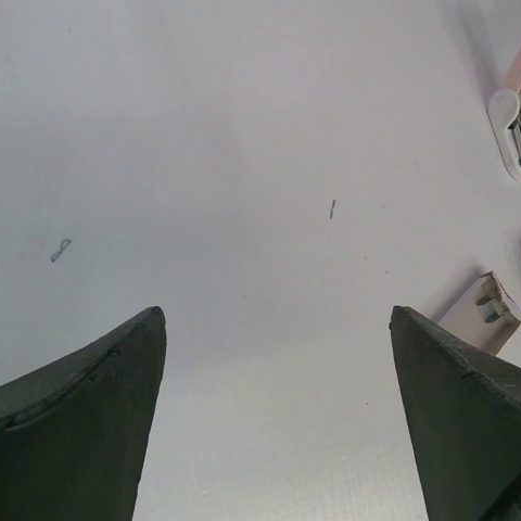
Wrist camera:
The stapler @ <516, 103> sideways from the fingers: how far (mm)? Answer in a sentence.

In the left-right direction, the stapler @ <516, 103> is displaced from the claw by 163 mm right.

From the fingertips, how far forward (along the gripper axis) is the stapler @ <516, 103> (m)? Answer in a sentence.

Along the tool axis, the stapler @ <516, 103> sits beyond the tool tip by 0.208 m.

